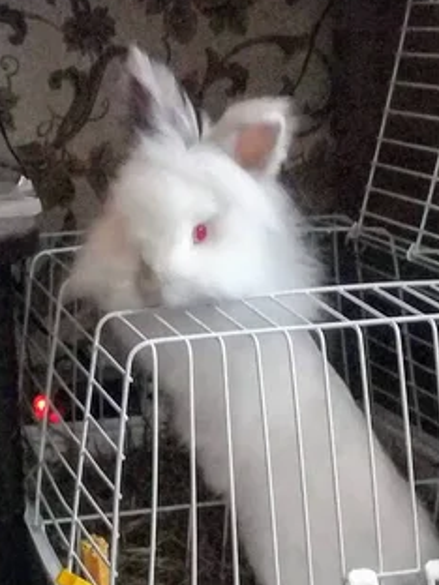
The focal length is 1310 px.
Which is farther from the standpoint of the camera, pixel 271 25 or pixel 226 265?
pixel 271 25

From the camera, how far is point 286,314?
113cm

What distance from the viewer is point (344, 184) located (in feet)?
5.06

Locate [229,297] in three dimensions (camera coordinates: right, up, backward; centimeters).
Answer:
(1, 0, -107)

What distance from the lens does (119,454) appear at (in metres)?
0.91

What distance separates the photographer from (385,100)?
4.64 feet

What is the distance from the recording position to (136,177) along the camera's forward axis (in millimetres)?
1103

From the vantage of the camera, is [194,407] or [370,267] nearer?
[194,407]

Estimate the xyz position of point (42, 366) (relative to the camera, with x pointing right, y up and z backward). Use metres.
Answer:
(-0.20, -0.09, -1.51)

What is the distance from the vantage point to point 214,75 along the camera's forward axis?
1.52 meters

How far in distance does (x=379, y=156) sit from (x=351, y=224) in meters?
0.08

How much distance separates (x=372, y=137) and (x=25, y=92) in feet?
1.29

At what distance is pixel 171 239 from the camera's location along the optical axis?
1051 mm

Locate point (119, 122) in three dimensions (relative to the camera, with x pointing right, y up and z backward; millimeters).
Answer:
(-114, 193, -1500)

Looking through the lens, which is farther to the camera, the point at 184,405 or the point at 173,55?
the point at 173,55

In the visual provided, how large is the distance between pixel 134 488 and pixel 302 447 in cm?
29

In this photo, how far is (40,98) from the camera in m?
1.49

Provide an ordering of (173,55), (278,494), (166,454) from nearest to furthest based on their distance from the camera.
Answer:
(278,494)
(166,454)
(173,55)

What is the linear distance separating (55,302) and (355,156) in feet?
1.55

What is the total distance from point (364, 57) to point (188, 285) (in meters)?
0.52

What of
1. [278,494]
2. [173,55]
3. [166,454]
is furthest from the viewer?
[173,55]

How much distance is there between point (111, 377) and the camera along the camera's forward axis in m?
1.42

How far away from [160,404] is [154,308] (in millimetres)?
111
